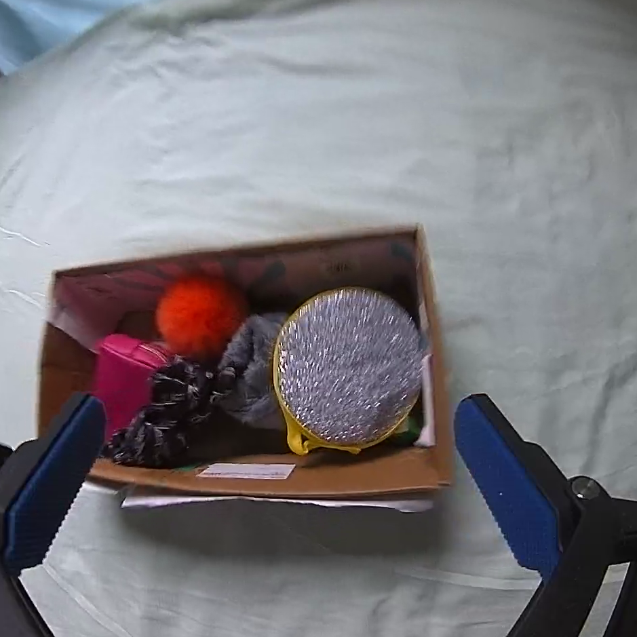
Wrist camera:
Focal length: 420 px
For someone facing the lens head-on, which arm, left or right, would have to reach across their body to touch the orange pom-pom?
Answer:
left
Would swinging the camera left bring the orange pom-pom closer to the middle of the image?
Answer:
yes
